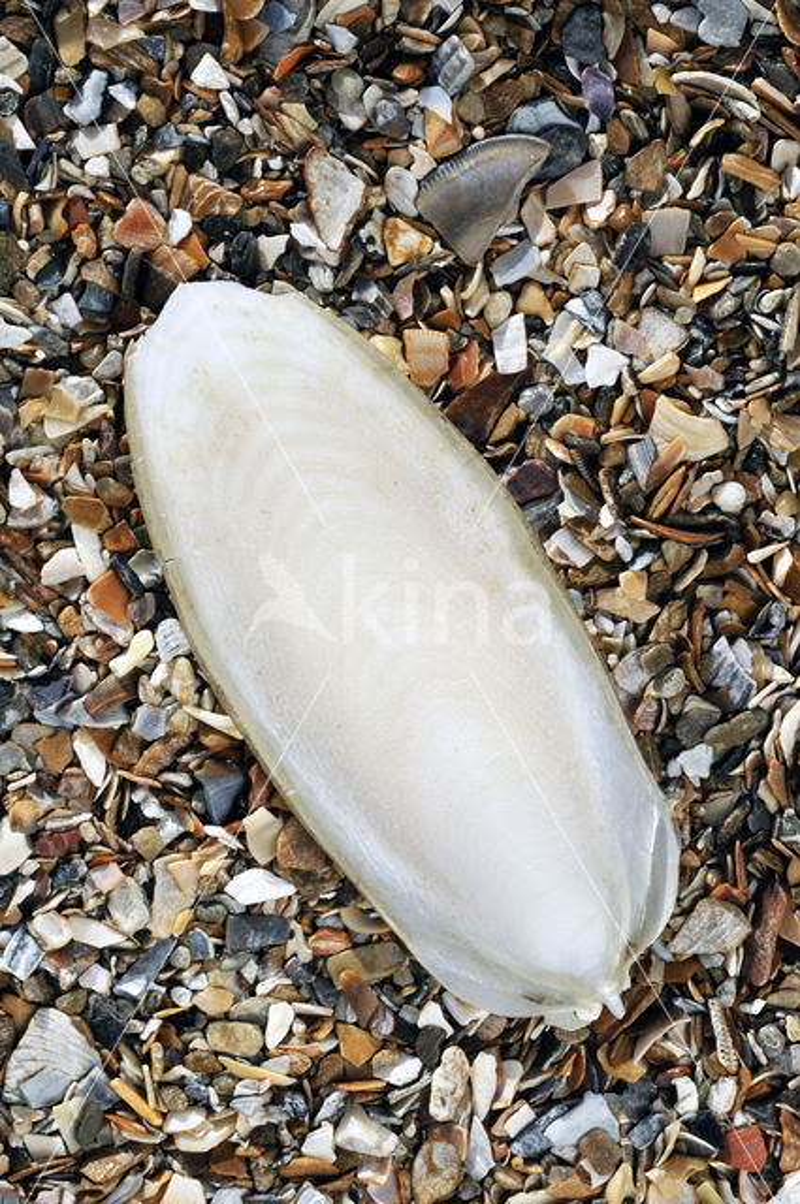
Query: Actual length of the white shell shard near (398, 649), please. Use centimeters.
Result: around 12.6 cm
Query: Width of the brown shell piece near (479, 190) please. Use centimeters.
Result: around 1.3 cm
Query: Tell me the width of the white shell shard near (398, 649) in the real world. Use centimeters.
Result: around 5.3 cm
Query: Distance of the white shell shard near (398, 649) relative to the brown shell piece near (479, 190)? Use centimeters.
Result: around 7.1 cm
